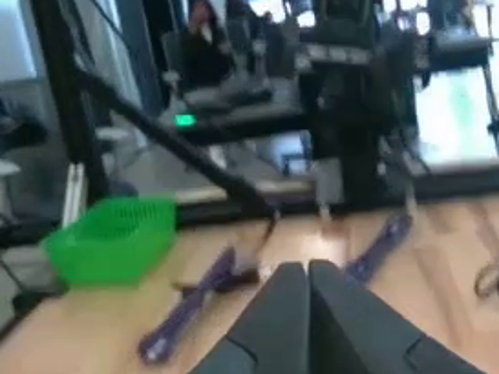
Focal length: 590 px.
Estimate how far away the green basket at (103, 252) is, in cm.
69.0
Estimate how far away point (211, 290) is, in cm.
57.0
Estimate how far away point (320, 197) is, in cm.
75.7
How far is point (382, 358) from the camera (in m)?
0.069
